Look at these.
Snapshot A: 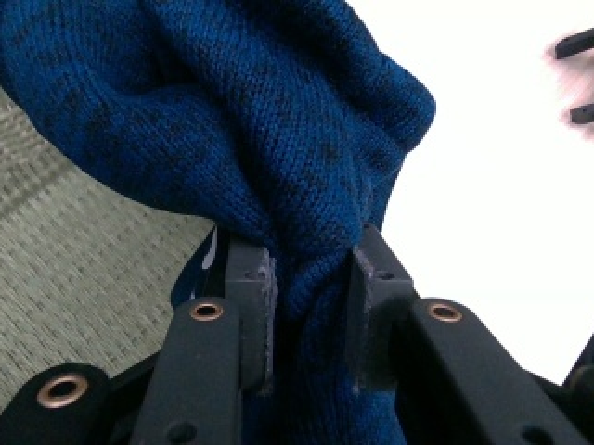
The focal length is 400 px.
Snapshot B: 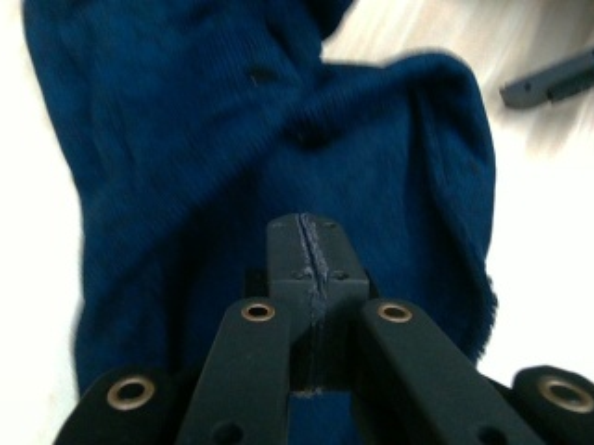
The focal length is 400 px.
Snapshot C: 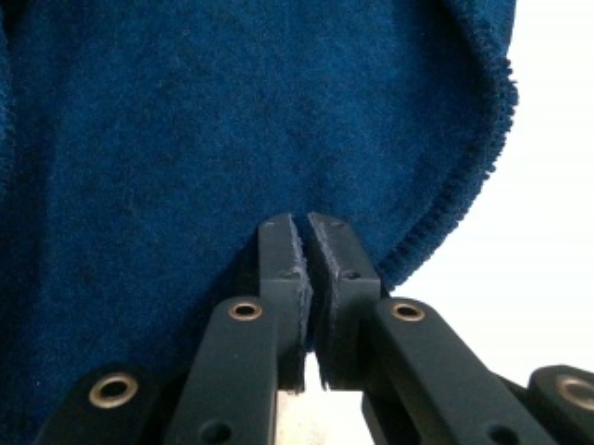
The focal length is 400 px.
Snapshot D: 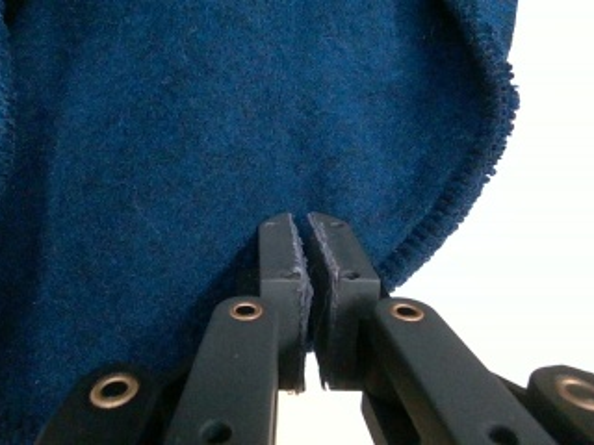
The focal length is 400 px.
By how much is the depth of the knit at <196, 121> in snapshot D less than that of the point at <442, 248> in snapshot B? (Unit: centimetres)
7.5 centimeters
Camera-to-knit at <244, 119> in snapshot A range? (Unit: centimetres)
roughly 8.6 centimeters
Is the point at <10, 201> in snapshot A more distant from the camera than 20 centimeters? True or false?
true
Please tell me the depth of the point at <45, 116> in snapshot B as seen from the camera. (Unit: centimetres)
roughly 18.4 centimeters
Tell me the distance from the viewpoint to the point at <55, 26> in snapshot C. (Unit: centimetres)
roughly 9.7 centimeters
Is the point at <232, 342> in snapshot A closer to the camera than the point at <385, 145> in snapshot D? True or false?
true
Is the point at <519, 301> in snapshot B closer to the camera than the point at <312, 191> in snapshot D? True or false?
false
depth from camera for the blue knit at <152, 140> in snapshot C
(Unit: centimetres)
roughly 10.1 centimeters
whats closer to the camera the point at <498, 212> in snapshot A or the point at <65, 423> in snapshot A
the point at <65, 423> in snapshot A
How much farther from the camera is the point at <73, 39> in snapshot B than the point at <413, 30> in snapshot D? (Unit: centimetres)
5.1 centimeters
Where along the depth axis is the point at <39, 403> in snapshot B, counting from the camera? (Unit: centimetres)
roughly 15.0 centimeters
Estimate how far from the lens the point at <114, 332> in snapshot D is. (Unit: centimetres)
roughly 10.3 centimeters
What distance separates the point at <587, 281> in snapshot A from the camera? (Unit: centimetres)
roughly 39.0 centimeters
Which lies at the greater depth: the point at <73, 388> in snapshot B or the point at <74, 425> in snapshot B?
the point at <73, 388> in snapshot B
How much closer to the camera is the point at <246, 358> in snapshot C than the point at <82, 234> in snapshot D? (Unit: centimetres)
3.9 centimeters
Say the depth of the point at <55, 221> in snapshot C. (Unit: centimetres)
roughly 9.6 centimeters
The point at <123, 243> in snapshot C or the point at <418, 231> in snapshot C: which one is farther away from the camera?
the point at <418, 231> in snapshot C
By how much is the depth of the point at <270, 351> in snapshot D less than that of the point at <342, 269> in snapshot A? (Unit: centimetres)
3.1 centimeters
